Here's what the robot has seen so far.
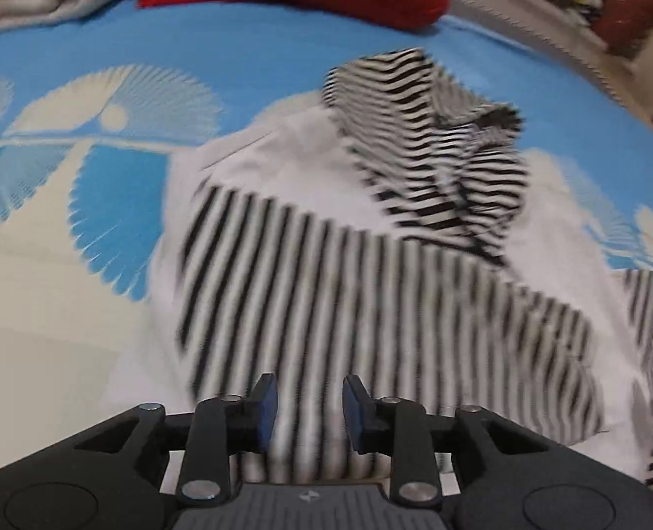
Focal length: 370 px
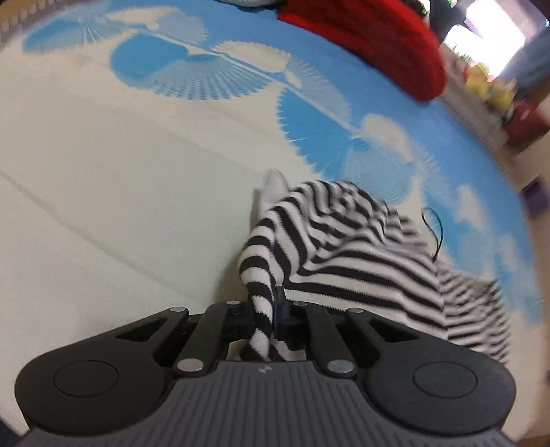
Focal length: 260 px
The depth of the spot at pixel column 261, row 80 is 35cm.
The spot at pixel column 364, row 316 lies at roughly 9cm from the camera.
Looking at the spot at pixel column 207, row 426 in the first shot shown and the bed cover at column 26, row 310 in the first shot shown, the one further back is the bed cover at column 26, row 310 in the first shot shown.
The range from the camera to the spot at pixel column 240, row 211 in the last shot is 24cm.
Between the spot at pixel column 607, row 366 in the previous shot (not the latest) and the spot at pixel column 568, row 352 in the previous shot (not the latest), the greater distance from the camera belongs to the spot at pixel column 607, row 366 in the previous shot (not the latest).
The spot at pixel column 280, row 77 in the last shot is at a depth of 37cm.
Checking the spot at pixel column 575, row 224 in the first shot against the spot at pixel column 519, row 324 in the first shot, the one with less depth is the spot at pixel column 519, row 324 in the first shot.
